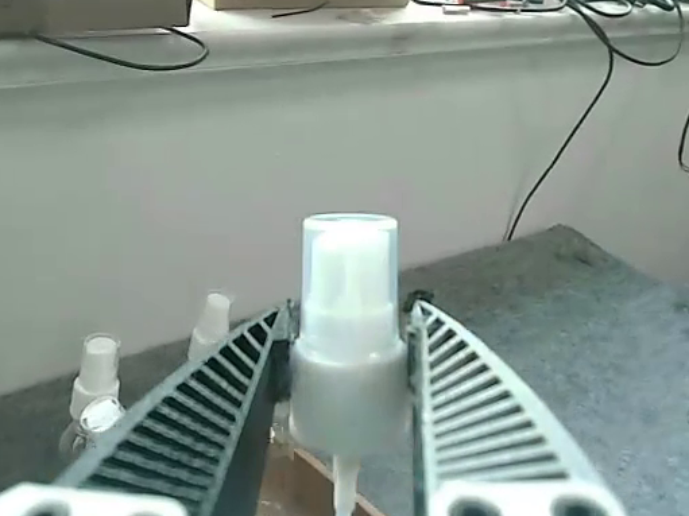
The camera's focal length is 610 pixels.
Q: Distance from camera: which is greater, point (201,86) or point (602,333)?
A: point (602,333)
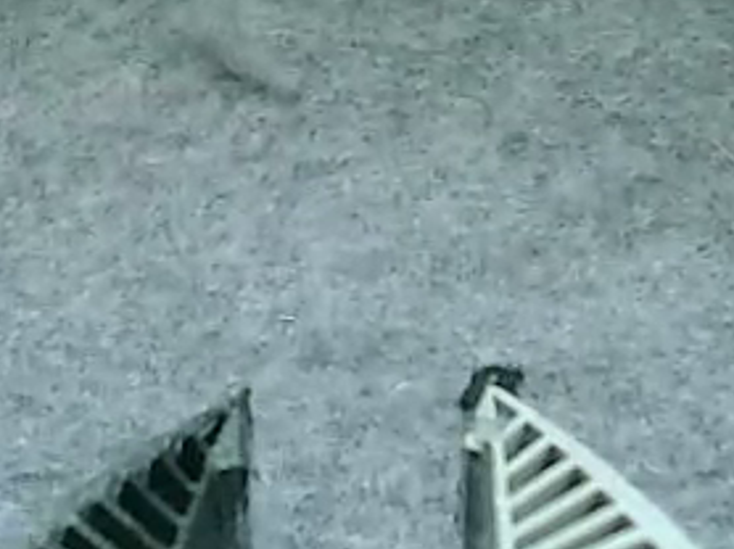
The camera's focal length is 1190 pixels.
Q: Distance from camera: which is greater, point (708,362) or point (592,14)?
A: point (592,14)
